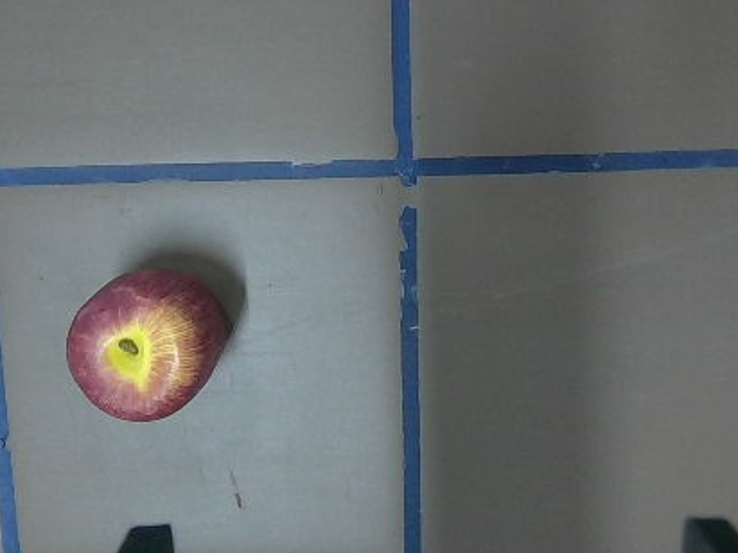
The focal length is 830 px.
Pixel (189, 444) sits 49cm from the camera.
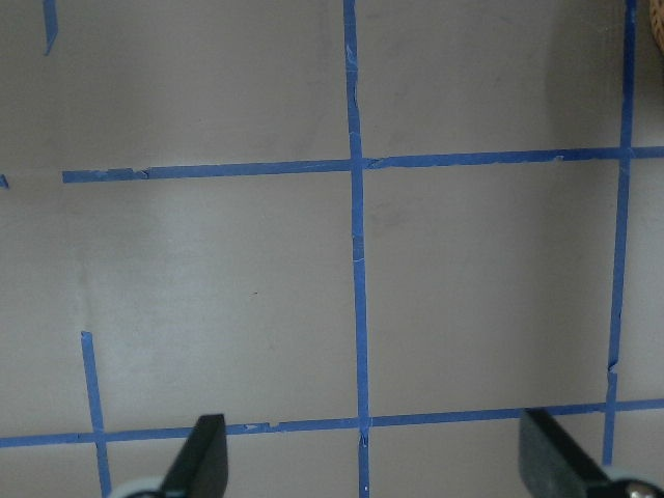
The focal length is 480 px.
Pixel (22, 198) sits 41cm from the camera.
